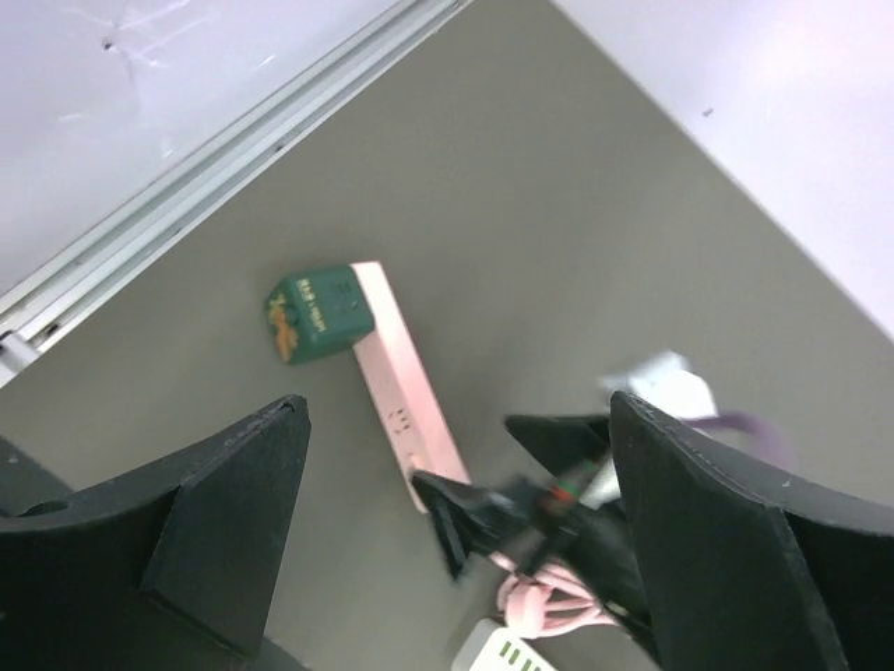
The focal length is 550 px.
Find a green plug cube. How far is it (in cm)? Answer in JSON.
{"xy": [317, 311], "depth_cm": 38.5}
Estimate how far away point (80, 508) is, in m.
0.074
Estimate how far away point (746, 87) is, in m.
0.612
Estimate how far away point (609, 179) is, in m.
0.613
